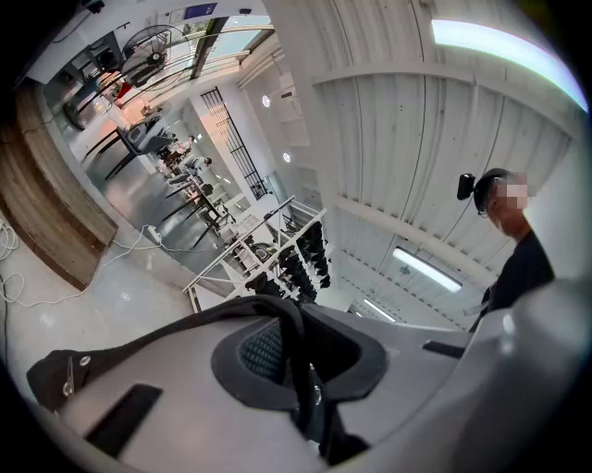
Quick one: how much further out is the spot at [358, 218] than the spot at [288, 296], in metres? The spot at [358, 218] sits 0.66 m further back.
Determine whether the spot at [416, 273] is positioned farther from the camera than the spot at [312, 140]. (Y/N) Y
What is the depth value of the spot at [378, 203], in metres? Depth: 2.11 m.
